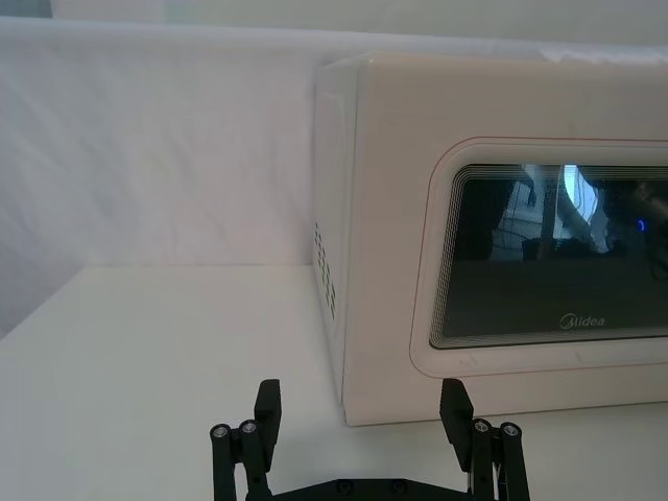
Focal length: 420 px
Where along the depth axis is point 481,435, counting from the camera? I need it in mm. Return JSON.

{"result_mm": 146}

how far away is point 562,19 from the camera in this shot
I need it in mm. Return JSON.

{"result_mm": 576}

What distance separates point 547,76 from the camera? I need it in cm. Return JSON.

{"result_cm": 21.0}

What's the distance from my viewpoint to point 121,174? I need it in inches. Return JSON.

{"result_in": 19.9}

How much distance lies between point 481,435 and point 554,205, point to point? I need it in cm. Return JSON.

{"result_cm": 16.2}

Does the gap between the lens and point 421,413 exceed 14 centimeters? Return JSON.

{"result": true}

